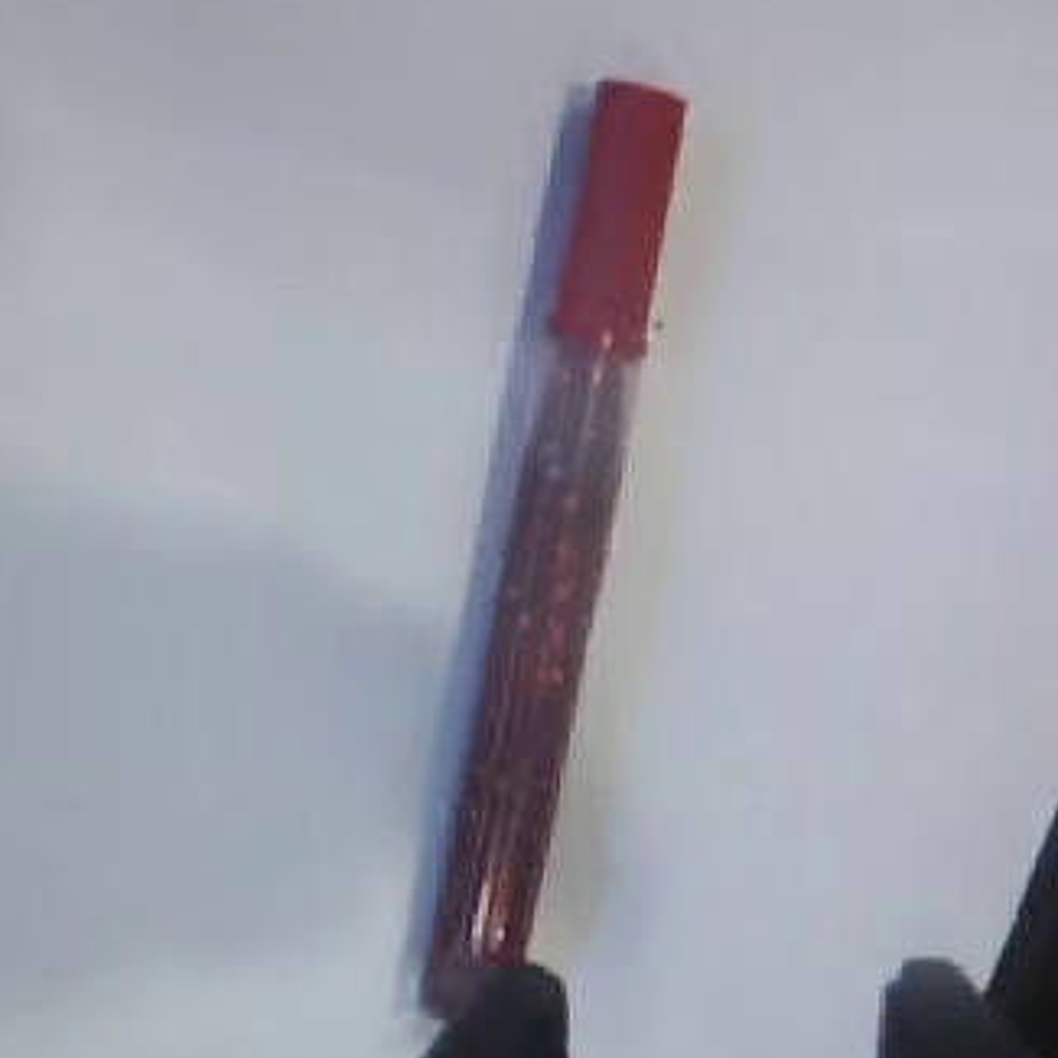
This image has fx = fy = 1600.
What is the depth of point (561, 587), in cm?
20.8
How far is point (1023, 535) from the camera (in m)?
0.228
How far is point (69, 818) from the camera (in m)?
0.215
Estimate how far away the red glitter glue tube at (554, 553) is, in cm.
21.4
